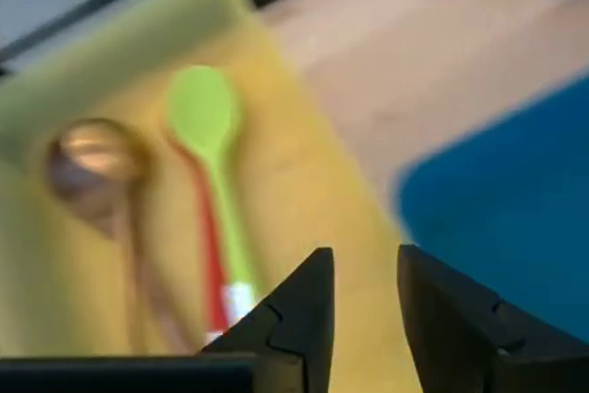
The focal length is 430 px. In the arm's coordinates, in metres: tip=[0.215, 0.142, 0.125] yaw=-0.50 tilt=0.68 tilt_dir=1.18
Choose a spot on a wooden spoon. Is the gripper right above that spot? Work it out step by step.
Wooden spoon: at (95, 174)
Going straight down, the gripper lands at: (362, 300)
Gap right in the image ≈ -0.167 m
Gap up in the image ≈ 0.078 m
Image right, in the arm's axes = (cos(yaw), sin(yaw)) = (cos(-0.50), sin(-0.50)) = (0.878, -0.479)
Image up, in the arm's axes = (-sin(yaw), cos(yaw)) = (0.479, 0.878)
Move = gap right × image right + gap up × image up = -0.167 × (0.878, -0.479) + 0.078 × (0.479, 0.878) = (-0.109, 0.148) m
New position = tip + move = (0.215, 0.142) + (-0.109, 0.148) = (0.106, 0.290) m
Length of the move = √((-0.109)² + 0.148²) = 0.184 m
Lined up (within 0.02 m)? 0.184 ≥ 0.02, so no
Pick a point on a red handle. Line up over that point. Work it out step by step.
Red handle: at (214, 268)
Going straight down, the gripper lands at: (362, 300)
Gap right in the image ≈ -0.089 m
Gap up in the image ≈ 0.020 m
Image right, in the arm's axes = (cos(yaw), sin(yaw)) = (cos(-0.50), sin(-0.50)) = (0.878, -0.479)
Image up, in the arm's axes = (-sin(yaw), cos(yaw)) = (0.479, 0.878)
Move = gap right × image right + gap up × image up = -0.089 × (0.878, -0.479) + 0.020 × (0.479, 0.878) = (-0.069, 0.060) m
New position = tip + move = (0.215, 0.142) + (-0.069, 0.060) = (0.146, 0.202) m
Length of the move = √((-0.069)² + 0.060²) = 0.091 m
Lined up before moving (within 0.02 m)? 0.091 ≥ 0.02, so no
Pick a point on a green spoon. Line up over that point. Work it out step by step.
Green spoon: at (210, 143)
Going straight down, the gripper lands at: (362, 300)
Gap right in the image ≈ -0.094 m
Gap up in the image ≈ 0.097 m
Image right, in the arm's axes = (cos(yaw), sin(yaw)) = (cos(-0.50), sin(-0.50)) = (0.878, -0.479)
Image up, in the arm's axes = (-sin(yaw), cos(yaw)) = (0.479, 0.878)
Move = gap right × image right + gap up × image up = -0.094 × (0.878, -0.479) + 0.097 × (0.479, 0.878) = (-0.036, 0.130) m
New position = tip + move = (0.215, 0.142) + (-0.036, 0.130) = (0.179, 0.272) m
Length of the move = √((-0.036)² + 0.130²) = 0.135 m
Lined up before moving (within 0.02 m)? 0.135 ≥ 0.02, so no
